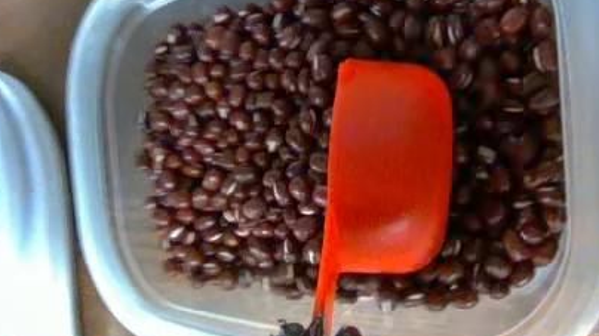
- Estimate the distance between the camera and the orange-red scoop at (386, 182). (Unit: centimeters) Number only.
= 11.2
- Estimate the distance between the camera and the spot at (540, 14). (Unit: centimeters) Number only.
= 11.0
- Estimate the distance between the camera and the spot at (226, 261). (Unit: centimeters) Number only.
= 16.7
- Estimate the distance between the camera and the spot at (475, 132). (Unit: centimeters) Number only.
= 12.3
